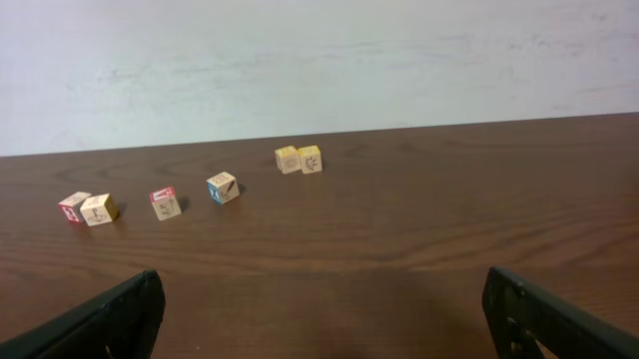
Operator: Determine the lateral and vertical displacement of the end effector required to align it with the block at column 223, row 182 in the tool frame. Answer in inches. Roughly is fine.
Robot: left: 5 inches; down: 4 inches
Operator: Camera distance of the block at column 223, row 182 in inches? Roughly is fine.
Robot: around 17 inches
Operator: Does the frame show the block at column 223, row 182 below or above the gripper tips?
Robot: above
